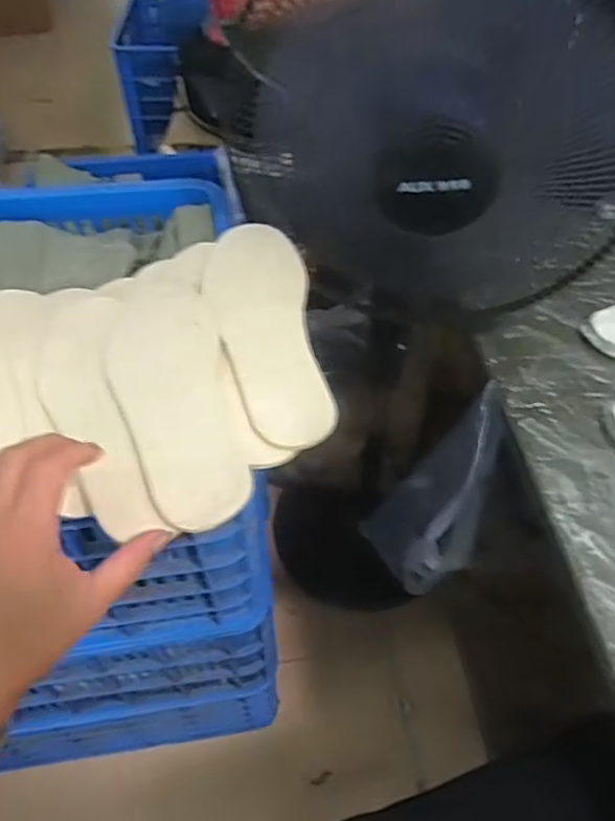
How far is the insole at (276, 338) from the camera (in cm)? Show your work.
Edge pixels: (236, 226), (315, 445)
Actual size ≈ 20.2 cm
Size in the image = sqrt((315 - 236)^2 + (445 - 226)^2) = 233 px
Focal length ≈ 600 px
Depth = focal length * actual size / size in the image = 600 * 20.2 / 233 = 52.0 cm
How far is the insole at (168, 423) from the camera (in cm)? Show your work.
Edge pixels: (144, 283), (205, 530)
Actual size ≈ 20.0 cm
Size in the image = sqrt((205 - 144)^2 + (530 - 283)^2) = 254 px
Depth = focal length * actual size / size in the image = 600 * 20.0 / 254 = 47.2 cm
